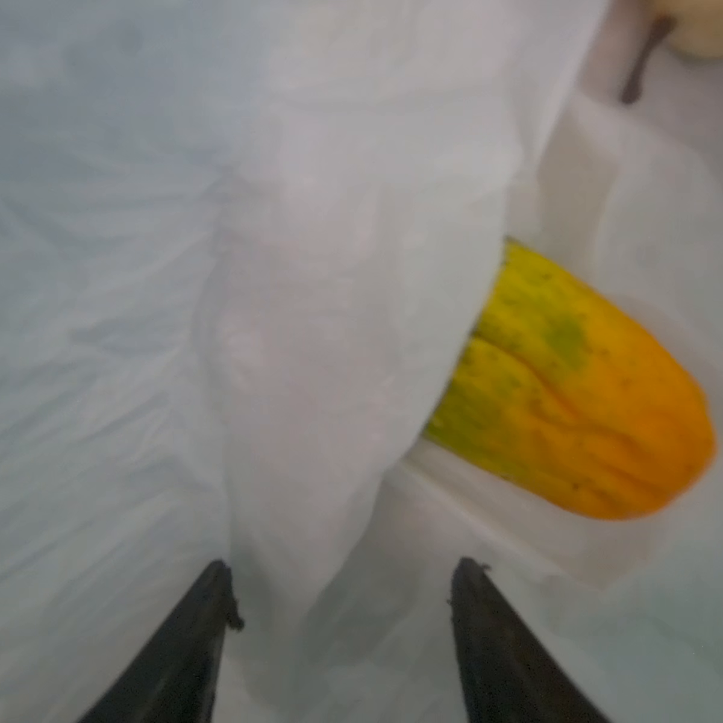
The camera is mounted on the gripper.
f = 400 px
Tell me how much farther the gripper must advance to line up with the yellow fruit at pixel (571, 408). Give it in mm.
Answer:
Roughly 11 millimeters ahead of the tips.
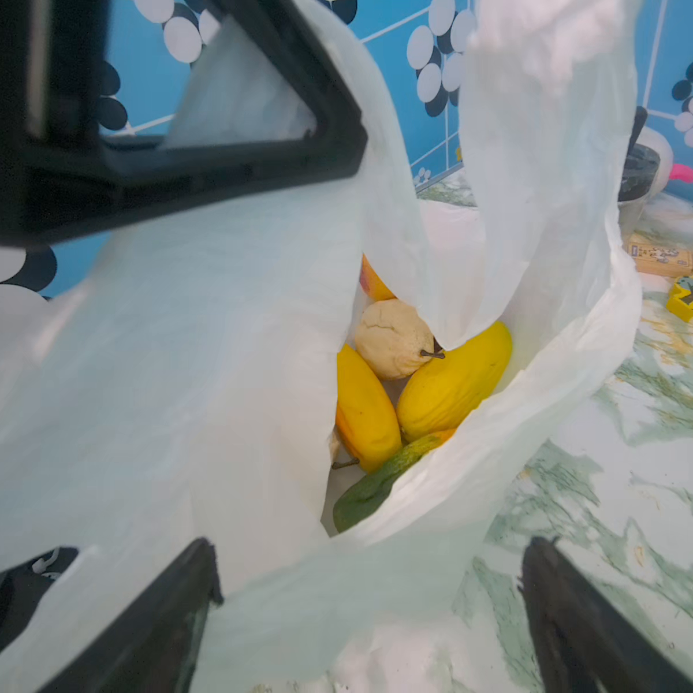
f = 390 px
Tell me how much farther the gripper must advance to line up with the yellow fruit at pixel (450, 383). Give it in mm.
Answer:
Roughly 195 millimeters ahead of the tips.
